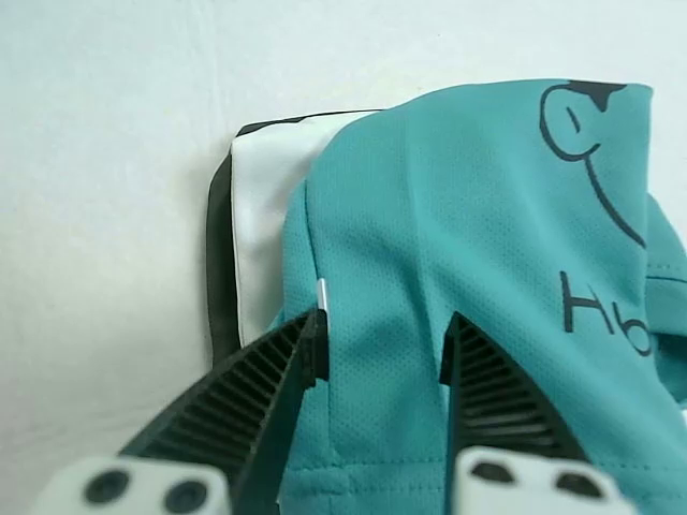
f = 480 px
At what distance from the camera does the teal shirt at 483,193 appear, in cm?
Approx. 14.9 cm.
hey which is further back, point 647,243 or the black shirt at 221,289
The black shirt at 221,289.
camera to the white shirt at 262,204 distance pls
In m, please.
Approx. 0.180 m.
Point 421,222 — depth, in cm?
Approx. 14.3 cm.
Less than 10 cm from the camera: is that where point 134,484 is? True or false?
True.
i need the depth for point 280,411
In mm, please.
Approx. 99 mm.
